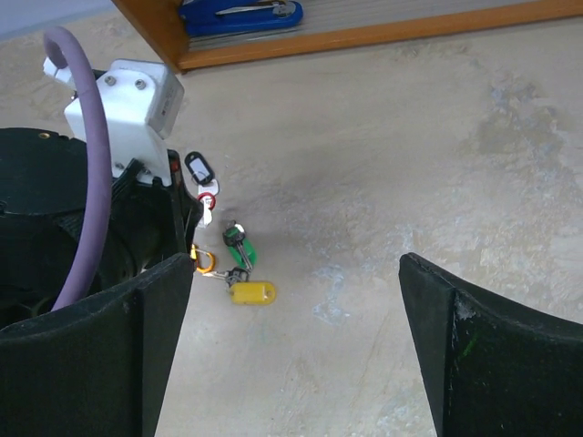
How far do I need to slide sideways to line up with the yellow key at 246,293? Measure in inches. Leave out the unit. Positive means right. -2.0
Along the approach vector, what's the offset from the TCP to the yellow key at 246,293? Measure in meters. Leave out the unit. 0.092
